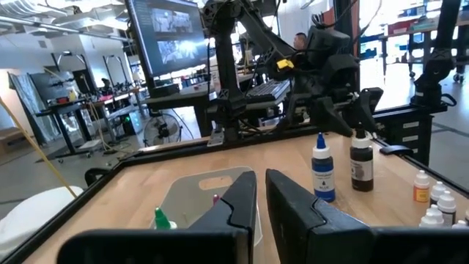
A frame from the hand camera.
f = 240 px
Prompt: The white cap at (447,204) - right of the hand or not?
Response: yes

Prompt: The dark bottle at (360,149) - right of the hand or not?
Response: yes

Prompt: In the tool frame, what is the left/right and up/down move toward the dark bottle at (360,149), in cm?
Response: right: 19.5 cm, down: 10.0 cm

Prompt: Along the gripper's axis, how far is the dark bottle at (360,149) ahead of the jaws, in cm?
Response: about 26.3 cm

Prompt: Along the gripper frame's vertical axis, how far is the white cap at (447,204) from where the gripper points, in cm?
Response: down: 13.0 cm

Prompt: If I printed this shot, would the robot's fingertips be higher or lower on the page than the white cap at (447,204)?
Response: higher

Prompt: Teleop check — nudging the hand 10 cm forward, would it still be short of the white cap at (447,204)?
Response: yes

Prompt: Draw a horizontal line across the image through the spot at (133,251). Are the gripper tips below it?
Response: no

